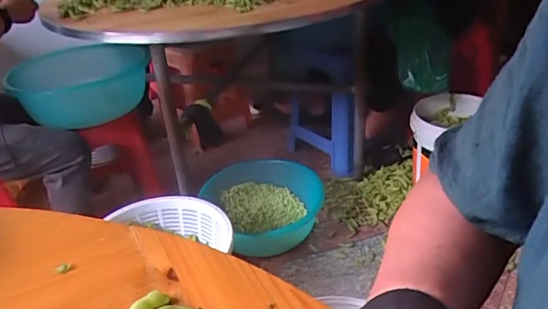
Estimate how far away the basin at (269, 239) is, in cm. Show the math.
Edge pixels: (198, 195), (325, 195)
Actual size ≈ 42.2 cm
Apparent size = 325 - 198 = 127 px
Focal length ≈ 470 px
Depth = focal length × actual size / apparent size = 470 × 42.2 / 127 = 156.2 cm
